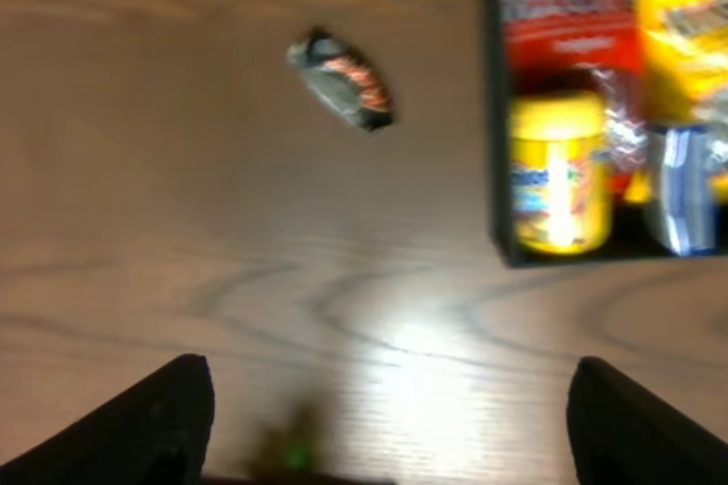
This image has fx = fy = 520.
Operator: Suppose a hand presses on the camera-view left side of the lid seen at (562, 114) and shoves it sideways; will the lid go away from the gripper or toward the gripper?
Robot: away from the gripper
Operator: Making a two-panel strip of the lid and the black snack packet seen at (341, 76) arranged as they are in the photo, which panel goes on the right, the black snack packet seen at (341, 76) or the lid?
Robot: the lid
